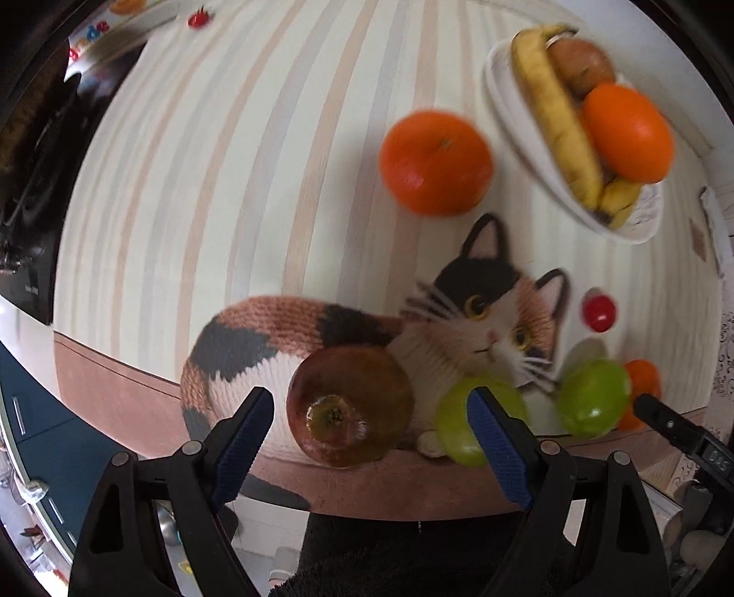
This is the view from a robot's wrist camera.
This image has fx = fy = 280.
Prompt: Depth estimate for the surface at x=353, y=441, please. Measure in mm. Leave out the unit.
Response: 114

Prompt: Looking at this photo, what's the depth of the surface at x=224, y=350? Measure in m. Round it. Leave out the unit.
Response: 0.17

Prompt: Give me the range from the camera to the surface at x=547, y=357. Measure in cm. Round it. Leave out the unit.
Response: 17

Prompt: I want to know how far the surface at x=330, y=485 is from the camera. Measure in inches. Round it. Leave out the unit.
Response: 7

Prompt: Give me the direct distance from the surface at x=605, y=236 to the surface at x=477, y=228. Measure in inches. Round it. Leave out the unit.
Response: 5

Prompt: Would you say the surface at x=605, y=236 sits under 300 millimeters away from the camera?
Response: yes

